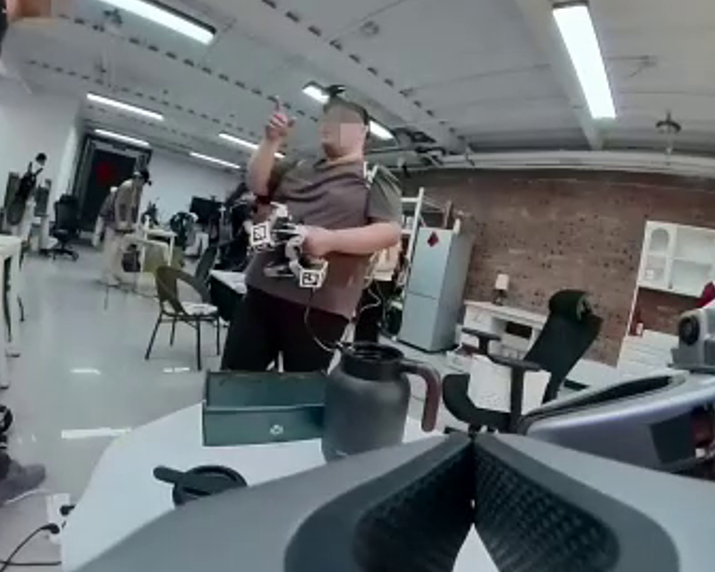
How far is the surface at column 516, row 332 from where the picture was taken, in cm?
305 centimetres
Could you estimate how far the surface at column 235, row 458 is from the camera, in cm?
51 centimetres
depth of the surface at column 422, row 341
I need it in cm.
377 centimetres
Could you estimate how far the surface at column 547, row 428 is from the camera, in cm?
12 centimetres
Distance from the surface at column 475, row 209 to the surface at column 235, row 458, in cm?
405 centimetres
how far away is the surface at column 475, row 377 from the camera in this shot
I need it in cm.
140 centimetres
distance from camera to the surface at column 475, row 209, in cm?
394 centimetres
